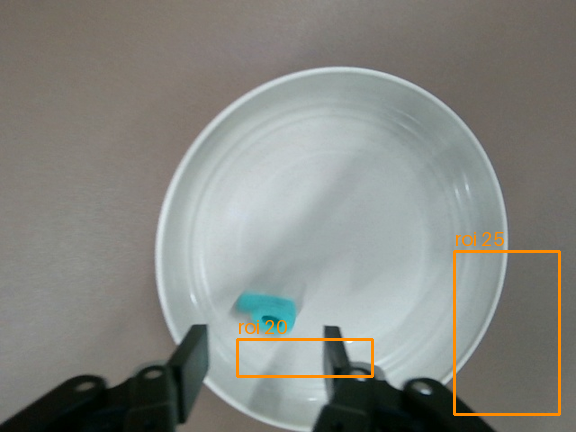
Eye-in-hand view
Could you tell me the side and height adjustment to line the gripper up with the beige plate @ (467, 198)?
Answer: Right by 119 mm, up by 65 mm.
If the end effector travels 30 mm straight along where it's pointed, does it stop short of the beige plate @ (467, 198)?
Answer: Yep.
